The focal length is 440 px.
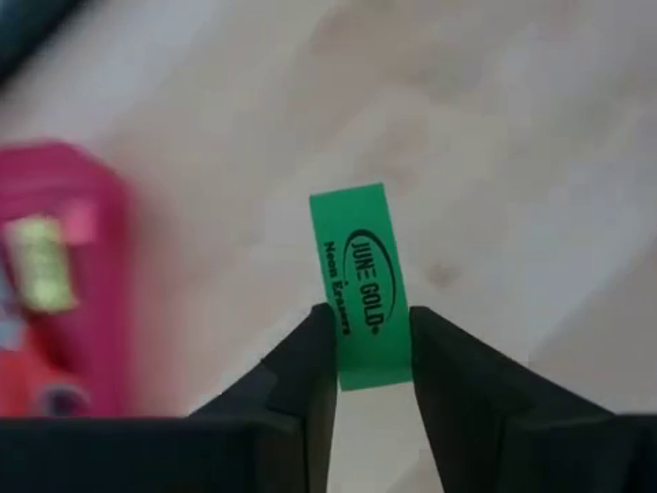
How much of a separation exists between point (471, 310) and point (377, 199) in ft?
0.384

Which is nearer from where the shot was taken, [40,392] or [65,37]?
[40,392]

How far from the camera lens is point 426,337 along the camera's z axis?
0.090 meters

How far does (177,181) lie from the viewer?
23.3cm

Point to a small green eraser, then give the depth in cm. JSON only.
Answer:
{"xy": [363, 280], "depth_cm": 10.1}

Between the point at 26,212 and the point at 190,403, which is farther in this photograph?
the point at 26,212

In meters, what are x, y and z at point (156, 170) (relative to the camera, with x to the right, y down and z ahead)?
(-0.091, -0.040, 0.236)

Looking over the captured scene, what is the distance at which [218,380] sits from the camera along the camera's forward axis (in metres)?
0.216

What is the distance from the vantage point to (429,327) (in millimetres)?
92

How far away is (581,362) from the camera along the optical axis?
191 mm

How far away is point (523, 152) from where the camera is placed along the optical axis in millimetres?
206

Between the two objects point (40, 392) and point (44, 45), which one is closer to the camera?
point (40, 392)

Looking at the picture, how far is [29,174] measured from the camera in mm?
226

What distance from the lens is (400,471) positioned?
0.646ft

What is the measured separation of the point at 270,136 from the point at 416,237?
0.090 metres

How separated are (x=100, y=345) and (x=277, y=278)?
8.9 cm

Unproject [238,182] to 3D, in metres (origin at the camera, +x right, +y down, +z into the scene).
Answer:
(-0.046, -0.032, 0.227)

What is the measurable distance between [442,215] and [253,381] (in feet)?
0.520
